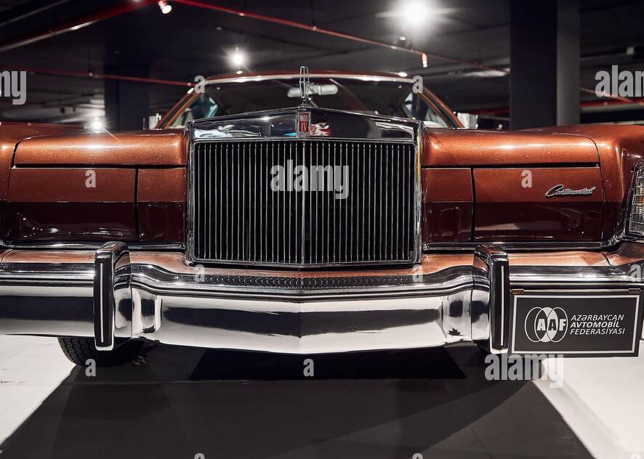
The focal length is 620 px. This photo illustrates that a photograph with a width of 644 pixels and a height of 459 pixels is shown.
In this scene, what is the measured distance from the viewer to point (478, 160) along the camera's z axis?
233 centimetres

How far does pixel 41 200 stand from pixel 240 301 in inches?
36.1

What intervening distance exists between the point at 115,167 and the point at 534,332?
5.32ft

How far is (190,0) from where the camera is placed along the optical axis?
871 centimetres

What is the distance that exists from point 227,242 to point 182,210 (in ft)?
0.72

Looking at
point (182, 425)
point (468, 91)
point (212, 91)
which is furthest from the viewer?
point (468, 91)

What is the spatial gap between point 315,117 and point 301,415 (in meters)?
1.22

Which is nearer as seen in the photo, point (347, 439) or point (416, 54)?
point (347, 439)

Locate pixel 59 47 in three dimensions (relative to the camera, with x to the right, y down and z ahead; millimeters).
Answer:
(-5161, -3585, 11941)

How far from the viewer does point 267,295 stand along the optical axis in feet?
6.64

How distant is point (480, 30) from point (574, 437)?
10.1m

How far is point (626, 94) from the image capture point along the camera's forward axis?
16737 mm

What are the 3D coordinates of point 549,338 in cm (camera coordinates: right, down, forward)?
(74, 35, 203)

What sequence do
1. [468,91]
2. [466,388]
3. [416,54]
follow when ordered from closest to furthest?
[466,388], [416,54], [468,91]

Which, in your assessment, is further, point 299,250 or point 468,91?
point 468,91

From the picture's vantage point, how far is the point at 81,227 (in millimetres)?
2363

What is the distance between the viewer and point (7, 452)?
86.6 inches

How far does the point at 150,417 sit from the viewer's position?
2515 mm

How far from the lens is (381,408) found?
263cm

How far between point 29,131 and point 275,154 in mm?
1114

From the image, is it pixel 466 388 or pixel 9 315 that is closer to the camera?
pixel 9 315

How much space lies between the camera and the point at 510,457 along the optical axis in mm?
2211

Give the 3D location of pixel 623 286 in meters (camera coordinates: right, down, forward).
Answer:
(0.98, 0.19, 2.04)
